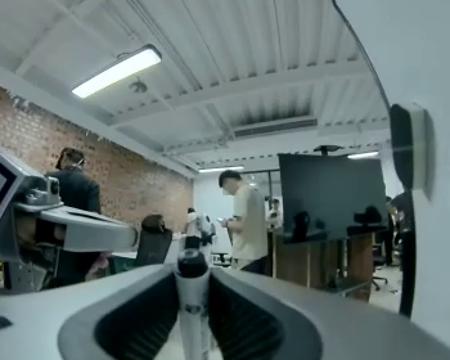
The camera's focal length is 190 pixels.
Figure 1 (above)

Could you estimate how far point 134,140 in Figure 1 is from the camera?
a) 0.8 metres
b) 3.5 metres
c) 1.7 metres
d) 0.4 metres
b

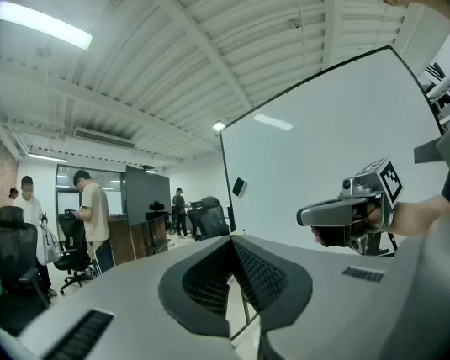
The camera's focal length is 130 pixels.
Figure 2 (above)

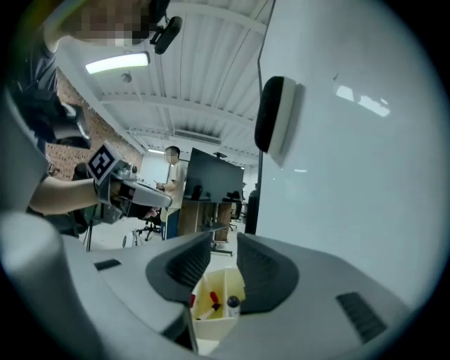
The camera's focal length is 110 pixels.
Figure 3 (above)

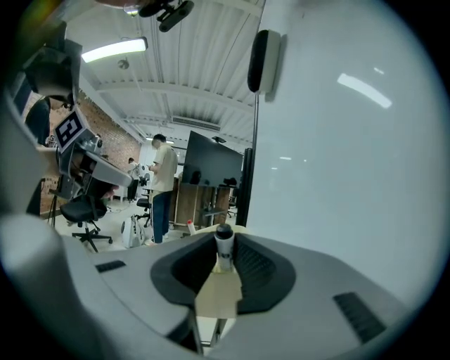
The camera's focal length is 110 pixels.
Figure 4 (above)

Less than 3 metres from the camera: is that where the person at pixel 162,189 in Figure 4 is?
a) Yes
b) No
a

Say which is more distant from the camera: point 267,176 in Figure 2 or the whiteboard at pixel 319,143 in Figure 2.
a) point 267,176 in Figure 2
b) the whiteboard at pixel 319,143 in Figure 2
a

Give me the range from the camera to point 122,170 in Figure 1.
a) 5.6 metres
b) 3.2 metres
b

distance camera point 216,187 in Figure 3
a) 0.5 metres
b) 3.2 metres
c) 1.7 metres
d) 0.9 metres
c

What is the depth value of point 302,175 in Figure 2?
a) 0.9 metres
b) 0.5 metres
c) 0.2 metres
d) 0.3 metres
b

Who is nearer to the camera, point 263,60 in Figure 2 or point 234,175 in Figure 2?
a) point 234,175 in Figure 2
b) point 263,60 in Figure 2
a

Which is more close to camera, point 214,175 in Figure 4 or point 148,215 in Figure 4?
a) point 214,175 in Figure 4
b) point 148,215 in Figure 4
a

